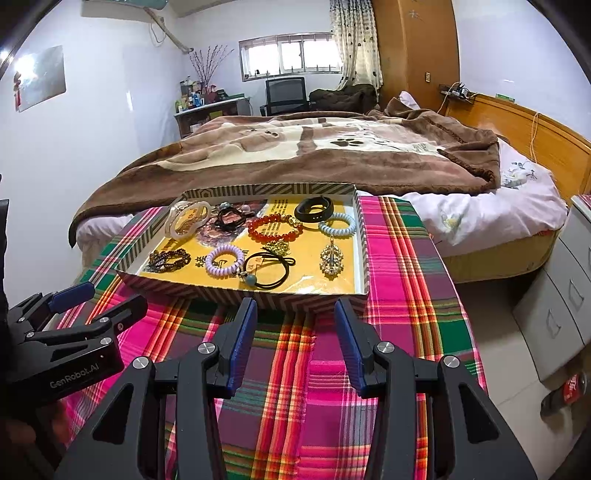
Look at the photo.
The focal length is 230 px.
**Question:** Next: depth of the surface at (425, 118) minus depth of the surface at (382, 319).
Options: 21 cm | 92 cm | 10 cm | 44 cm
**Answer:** 92 cm

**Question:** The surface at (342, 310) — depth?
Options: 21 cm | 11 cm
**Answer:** 11 cm

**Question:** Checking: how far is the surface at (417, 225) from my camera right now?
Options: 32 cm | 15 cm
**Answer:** 32 cm

